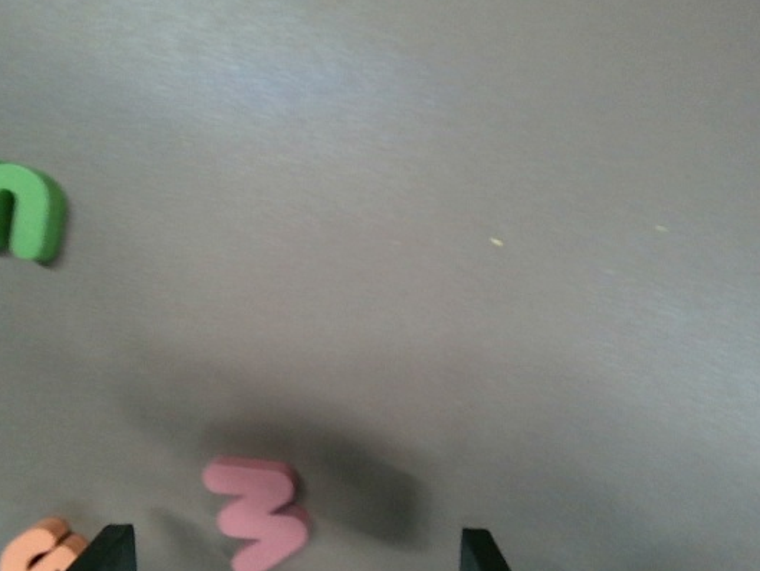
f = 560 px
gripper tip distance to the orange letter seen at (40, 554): 0.08 metres
